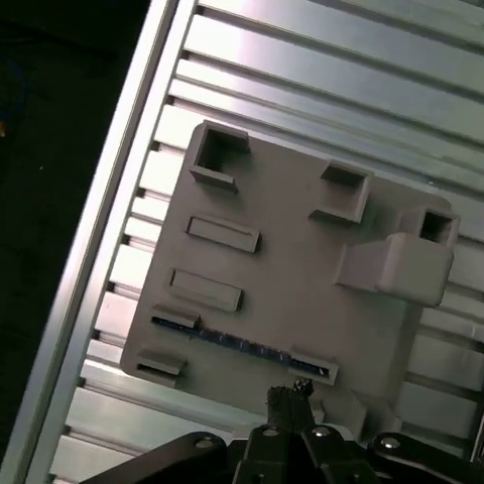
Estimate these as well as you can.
<question>Judging by the image, how wide do you think the grey fixture tray at column 298, row 264 is? Answer in cm. Roughly is fine.</question>
<answer>21</answer>
